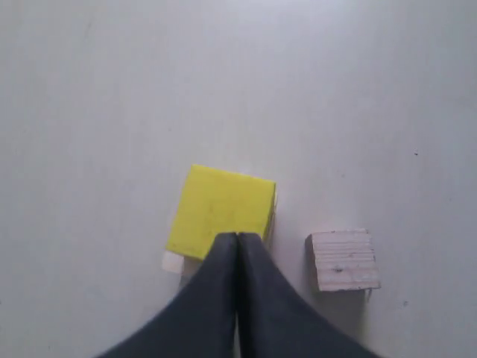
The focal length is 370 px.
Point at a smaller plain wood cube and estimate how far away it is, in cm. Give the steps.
Position in the image: (341, 260)
Opposite edges: (340, 231), (344, 289)
Apparent size = sqrt((344 - 340)**2 + (289 - 231)**2) = 58 px
Real size ~ 4.7 cm
Distance = focal length * real size / apparent size = 370 * 4.7 / 58 = 30.0 cm
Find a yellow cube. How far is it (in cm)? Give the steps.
Position in the image: (220, 201)
Opposite edges: (178, 206), (268, 227)
Apparent size = sqrt((268 - 178)**2 + (227 - 206)**2) = 92 px
Real size ~ 6.0 cm
Distance = focal length * real size / apparent size = 370 * 6.0 / 92 = 24.1 cm
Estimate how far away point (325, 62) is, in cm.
43.1
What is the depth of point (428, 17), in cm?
44.2
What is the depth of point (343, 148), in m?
0.40
